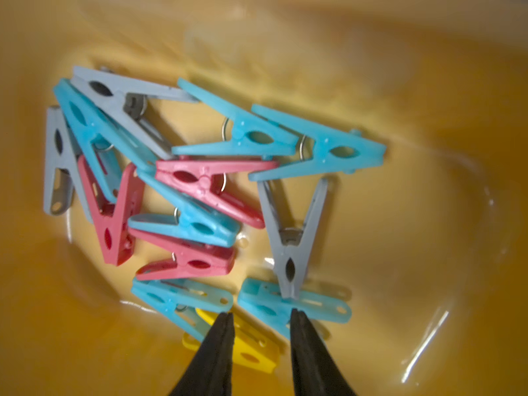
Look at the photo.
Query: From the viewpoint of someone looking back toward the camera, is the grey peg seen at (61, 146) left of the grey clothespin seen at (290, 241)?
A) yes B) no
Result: B
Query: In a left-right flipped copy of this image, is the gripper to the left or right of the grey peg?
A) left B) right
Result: A
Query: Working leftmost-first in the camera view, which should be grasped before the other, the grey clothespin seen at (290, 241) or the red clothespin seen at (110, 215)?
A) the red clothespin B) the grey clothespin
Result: A
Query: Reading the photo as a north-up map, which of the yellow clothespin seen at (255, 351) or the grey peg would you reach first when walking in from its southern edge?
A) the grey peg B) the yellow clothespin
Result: B
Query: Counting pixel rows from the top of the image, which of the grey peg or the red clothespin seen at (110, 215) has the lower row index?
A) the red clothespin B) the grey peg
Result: B
